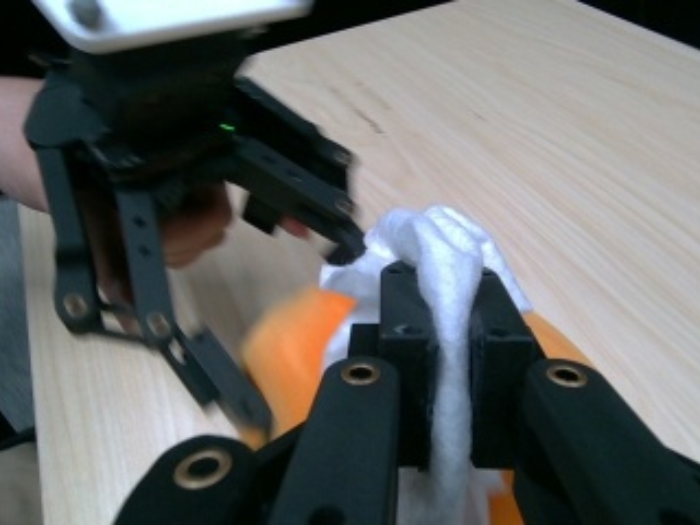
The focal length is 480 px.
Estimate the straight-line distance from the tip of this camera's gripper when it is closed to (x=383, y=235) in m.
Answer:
0.02

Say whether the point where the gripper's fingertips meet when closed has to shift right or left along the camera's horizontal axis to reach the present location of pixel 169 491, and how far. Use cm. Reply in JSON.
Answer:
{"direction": "left", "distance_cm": 3.7}

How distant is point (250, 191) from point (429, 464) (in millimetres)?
131

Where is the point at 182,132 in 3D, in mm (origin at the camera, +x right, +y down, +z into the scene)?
(-57, -45, 167)

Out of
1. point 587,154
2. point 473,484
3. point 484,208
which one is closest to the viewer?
point 473,484

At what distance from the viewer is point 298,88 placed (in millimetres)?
443

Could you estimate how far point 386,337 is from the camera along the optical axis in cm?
7.6

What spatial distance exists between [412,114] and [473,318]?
34.3 cm

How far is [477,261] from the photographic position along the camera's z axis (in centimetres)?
9.4

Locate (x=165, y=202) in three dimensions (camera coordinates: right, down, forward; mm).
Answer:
(-62, -20, 166)

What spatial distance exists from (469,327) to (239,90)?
14.0 centimetres

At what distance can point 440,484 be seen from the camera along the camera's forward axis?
75 millimetres

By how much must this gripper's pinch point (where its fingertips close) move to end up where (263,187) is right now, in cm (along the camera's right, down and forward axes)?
(-4.9, -3.4, 6.7)

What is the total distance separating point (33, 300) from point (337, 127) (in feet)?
0.79

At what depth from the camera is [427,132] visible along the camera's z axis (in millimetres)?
379

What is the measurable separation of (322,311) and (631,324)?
19.6cm

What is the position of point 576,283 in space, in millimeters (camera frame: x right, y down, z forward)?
(130, 12, 263)

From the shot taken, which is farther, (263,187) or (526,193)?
(526,193)

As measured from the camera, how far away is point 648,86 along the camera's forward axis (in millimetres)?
400

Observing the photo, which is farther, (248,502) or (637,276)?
(637,276)

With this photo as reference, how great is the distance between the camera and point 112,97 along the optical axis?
0.462 feet

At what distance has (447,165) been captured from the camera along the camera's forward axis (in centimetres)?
34.7

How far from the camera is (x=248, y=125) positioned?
7.47 inches

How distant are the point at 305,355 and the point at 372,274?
0.03m

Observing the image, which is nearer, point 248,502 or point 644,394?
point 248,502

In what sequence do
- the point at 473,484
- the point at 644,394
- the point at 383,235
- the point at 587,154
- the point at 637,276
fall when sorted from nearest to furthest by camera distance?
the point at 473,484
the point at 383,235
the point at 644,394
the point at 637,276
the point at 587,154

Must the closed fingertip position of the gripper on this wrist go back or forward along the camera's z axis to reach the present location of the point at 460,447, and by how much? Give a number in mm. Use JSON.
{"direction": "back", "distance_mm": 36}
